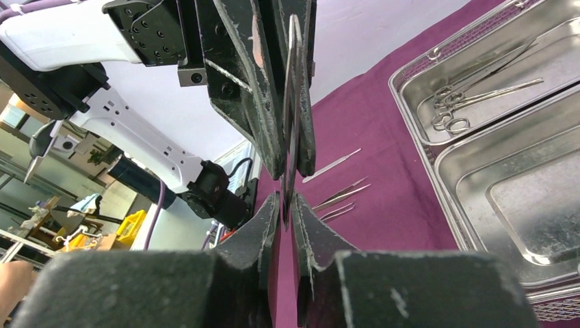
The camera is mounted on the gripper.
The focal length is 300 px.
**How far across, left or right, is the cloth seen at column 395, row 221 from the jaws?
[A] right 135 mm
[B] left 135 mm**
A

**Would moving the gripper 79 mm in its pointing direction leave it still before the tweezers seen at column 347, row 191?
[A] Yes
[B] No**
A

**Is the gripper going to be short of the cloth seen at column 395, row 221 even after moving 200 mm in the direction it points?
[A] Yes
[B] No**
B

